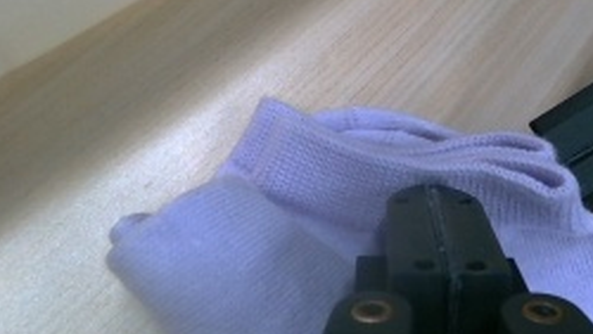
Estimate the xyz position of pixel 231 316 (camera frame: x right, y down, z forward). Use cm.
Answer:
(-1.2, 2.7, 9.6)

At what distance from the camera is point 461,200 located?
94 mm

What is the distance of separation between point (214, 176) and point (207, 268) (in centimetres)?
2.1

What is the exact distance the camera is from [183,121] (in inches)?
5.11

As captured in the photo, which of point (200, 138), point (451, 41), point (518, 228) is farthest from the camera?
point (451, 41)

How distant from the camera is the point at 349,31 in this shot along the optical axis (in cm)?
14.9

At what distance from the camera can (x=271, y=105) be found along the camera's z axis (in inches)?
4.33

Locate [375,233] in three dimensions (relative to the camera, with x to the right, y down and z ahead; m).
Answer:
(0.017, 0.014, 0.110)

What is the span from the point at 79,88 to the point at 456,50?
10.4 centimetres

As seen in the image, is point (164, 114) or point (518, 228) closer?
point (518, 228)

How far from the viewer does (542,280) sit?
0.09 m

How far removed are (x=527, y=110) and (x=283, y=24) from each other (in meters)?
0.08

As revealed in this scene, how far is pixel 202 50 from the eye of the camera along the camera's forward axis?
137mm

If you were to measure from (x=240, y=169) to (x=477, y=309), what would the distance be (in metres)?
0.06

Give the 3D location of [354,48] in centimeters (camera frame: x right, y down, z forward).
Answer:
(1.7, -3.4, 14.8)

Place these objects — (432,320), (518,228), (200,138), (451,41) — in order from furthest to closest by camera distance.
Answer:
1. (451,41)
2. (200,138)
3. (518,228)
4. (432,320)

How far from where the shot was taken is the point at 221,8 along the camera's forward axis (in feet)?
0.47

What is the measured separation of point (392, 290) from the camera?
0.07 m

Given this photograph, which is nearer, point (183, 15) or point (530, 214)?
point (530, 214)

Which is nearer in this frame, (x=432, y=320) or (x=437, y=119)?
(x=432, y=320)

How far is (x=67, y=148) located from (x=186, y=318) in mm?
51

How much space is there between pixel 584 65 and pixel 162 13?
0.14m

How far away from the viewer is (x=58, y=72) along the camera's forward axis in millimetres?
127
